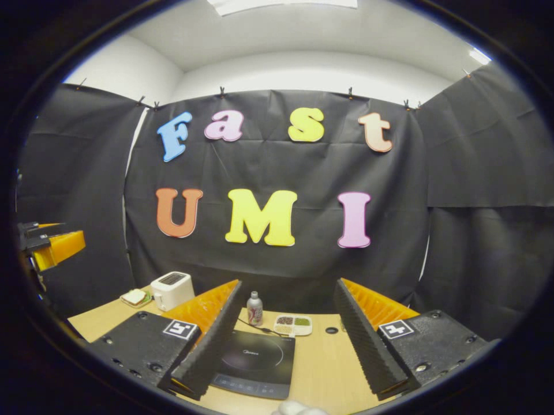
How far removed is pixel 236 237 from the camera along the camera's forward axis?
0.934 metres

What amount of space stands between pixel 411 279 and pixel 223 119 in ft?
5.190

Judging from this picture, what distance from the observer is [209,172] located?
99.3 cm

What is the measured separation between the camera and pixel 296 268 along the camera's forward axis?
0.878 metres

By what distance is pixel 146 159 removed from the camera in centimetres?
101.3

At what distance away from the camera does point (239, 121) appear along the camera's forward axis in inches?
40.20

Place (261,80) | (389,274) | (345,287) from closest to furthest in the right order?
(345,287) → (389,274) → (261,80)

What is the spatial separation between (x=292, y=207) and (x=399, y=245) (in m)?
0.612

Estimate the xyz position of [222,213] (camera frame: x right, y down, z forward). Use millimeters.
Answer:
(-287, 35, 957)

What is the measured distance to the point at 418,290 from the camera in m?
0.729

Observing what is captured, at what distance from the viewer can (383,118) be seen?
3.066 feet

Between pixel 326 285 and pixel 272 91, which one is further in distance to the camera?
pixel 272 91

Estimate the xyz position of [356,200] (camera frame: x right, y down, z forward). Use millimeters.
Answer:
(390, -39, 857)

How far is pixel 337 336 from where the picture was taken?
543mm

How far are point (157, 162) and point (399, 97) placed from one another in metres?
1.862

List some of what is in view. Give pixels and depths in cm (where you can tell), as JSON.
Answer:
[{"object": "cooktop", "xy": [254, 363]}, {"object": "sandwich", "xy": [135, 297]}, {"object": "divided snack tray", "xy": [292, 325], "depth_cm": 64.5}, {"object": "small bottle", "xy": [255, 308], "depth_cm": 64.2}]

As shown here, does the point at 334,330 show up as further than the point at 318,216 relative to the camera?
No

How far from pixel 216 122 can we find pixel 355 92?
1006mm
